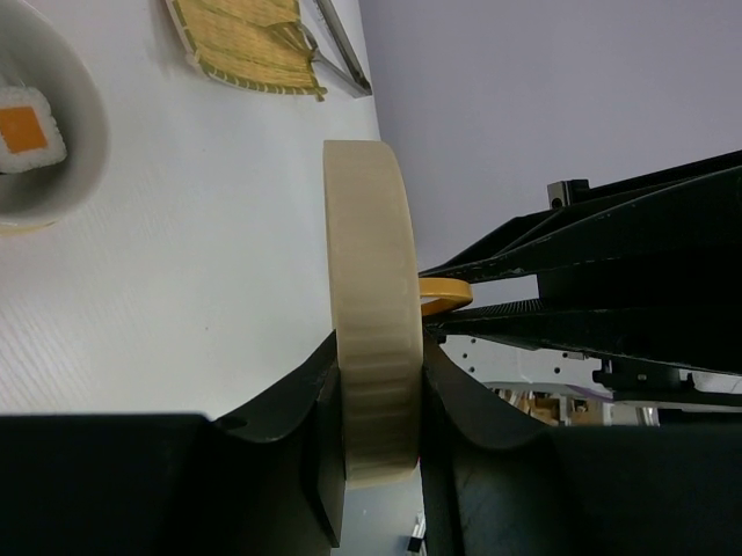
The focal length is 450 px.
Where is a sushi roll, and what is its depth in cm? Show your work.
Pixel: (31, 144)
Edges: (33, 88), (33, 168)
Apparent size = 168 − 88 = 80 px
Real size ≈ 4.1 cm
Distance from the camera = focal length × real size / apparent size = 450 × 4.1 / 80 = 23.1 cm
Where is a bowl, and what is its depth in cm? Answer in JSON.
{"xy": [37, 58], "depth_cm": 23.3}
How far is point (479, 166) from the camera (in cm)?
79.2
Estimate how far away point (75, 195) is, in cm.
24.5
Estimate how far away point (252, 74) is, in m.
0.440
